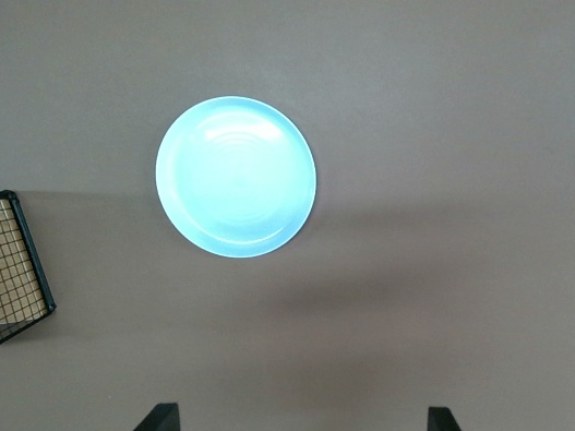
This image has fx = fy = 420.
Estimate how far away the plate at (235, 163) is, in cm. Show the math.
Real size ≈ 18.7 cm
Edges: (236, 96), (236, 256)
Size in the image = 256 - 96 = 160 px
Distance = focal length * real size / size in the image = 420 * 18.7 / 160 = 49.1 cm
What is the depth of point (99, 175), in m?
0.502
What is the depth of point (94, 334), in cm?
55.5
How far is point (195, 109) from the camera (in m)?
0.475
